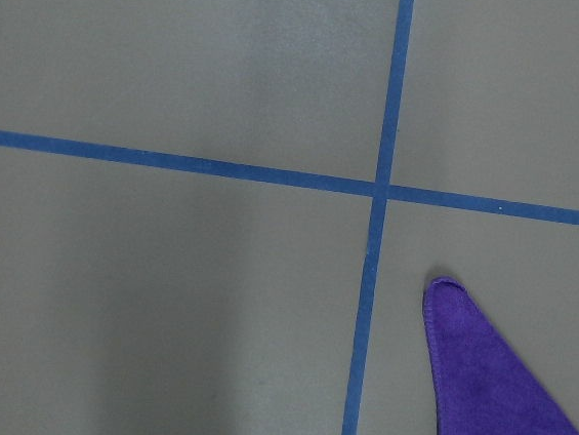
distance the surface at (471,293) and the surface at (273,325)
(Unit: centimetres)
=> 13.7
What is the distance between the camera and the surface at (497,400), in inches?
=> 12.3
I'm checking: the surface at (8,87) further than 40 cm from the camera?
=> No
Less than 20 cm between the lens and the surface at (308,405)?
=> No
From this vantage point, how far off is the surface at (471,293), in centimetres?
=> 32.0
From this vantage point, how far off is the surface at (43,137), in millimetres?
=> 315
